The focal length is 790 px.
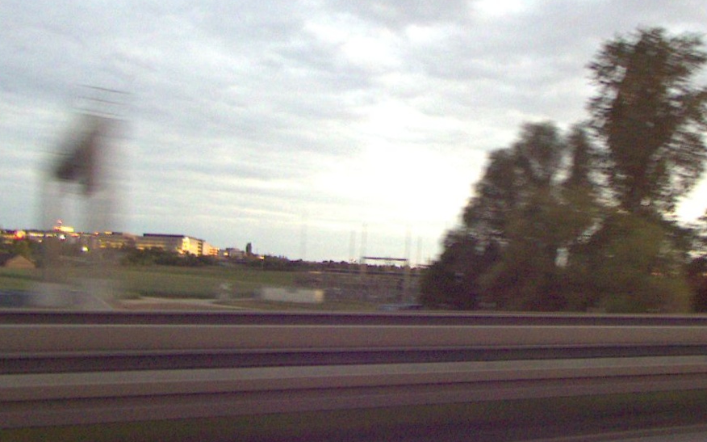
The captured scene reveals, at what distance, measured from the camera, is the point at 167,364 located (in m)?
9.41

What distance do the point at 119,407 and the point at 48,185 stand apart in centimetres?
4034

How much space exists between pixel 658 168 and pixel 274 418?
72586mm

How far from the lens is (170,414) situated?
20.5ft

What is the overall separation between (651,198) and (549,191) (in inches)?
395

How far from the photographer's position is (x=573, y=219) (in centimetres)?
7222

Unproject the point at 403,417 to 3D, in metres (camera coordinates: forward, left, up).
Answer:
(7.84, -0.51, -1.89)

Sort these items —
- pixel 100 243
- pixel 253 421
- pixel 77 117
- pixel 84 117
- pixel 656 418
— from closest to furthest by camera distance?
pixel 253 421, pixel 656 418, pixel 100 243, pixel 84 117, pixel 77 117

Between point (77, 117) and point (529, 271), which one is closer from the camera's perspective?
point (77, 117)

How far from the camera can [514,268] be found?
76.7 meters

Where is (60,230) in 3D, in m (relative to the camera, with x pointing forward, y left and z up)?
(43.81, 16.00, -0.54)

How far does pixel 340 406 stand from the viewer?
276 inches

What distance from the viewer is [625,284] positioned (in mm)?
68565

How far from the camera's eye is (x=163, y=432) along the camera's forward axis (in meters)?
7.05

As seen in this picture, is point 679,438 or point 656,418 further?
point 656,418

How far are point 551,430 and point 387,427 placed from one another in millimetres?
1803

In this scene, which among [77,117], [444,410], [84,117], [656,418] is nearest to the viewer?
[444,410]

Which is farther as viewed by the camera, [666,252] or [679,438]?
[666,252]

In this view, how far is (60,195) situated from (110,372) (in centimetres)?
3843

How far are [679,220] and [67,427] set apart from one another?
260ft

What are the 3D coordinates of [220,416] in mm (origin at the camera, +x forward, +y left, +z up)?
(6483, 1100, -1553)

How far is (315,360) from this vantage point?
408 inches

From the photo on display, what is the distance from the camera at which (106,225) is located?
2817cm
